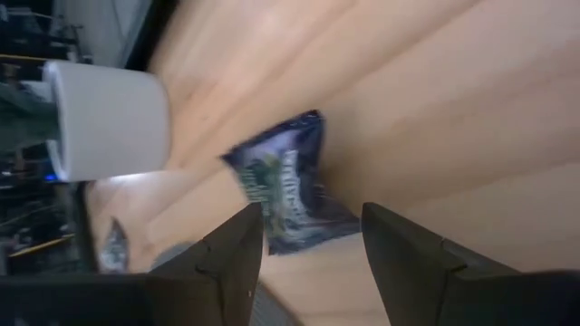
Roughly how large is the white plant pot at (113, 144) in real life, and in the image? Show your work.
Actual size: about 8.8 cm
Edges: (103, 67), (112, 175)
Size in pixels = sqrt((112 - 103)^2 + (175 - 67)^2) = 108 px
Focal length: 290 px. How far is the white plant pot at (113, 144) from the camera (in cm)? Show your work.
Depth = focal length * actual size / size in pixels = 290 * 8.8 / 108 = 23.6 cm
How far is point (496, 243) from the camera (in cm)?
8.7
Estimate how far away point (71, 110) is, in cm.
20.2
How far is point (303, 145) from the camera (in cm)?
11.5
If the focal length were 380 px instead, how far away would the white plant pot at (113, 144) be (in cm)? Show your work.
Depth = focal length * actual size / size in pixels = 380 * 8.8 / 108 = 31.0 cm
